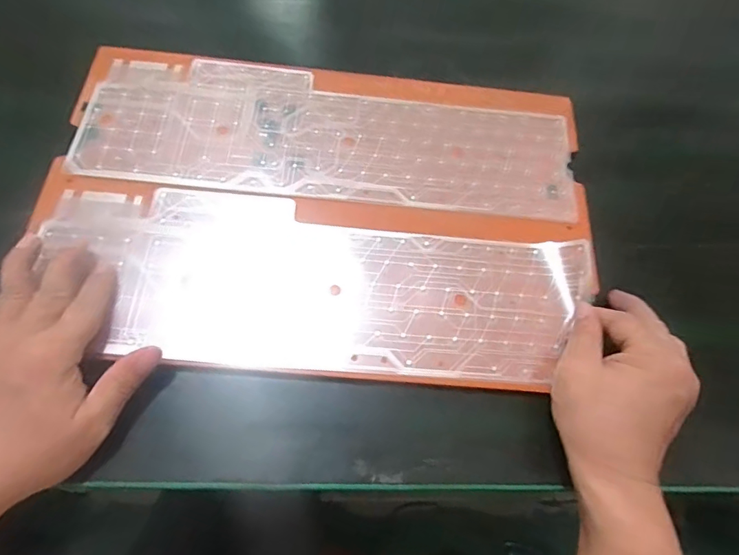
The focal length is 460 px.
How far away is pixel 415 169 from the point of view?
38.5 cm

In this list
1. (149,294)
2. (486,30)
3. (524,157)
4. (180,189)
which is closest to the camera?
(149,294)

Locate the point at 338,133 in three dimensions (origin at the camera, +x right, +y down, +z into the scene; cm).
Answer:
(-2.6, -12.2, 39.3)

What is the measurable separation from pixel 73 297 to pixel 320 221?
17.4 cm

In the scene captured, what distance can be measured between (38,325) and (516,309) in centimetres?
31.6

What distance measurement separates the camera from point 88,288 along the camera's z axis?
0.312 meters

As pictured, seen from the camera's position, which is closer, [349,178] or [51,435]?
[51,435]

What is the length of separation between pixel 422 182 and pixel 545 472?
0.765 feet

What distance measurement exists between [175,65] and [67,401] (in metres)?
0.292

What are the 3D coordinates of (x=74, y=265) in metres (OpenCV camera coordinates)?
(-0.202, -0.008, 0.317)

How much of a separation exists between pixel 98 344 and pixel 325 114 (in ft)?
0.821

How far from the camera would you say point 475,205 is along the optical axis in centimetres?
37.8

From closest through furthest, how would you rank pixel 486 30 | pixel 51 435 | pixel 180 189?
pixel 51 435
pixel 180 189
pixel 486 30

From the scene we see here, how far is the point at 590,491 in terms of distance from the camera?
273 mm

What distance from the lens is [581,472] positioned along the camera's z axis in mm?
279

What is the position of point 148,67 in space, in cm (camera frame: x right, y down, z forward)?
(-19.2, -18.3, 40.3)

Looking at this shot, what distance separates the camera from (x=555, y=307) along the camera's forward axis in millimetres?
348

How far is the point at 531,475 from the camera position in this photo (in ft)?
1.030

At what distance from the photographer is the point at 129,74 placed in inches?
15.64

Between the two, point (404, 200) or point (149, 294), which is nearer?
point (149, 294)

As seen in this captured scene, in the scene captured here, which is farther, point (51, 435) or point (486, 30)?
point (486, 30)

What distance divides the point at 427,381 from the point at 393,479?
0.221 feet

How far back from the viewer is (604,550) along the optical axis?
263mm
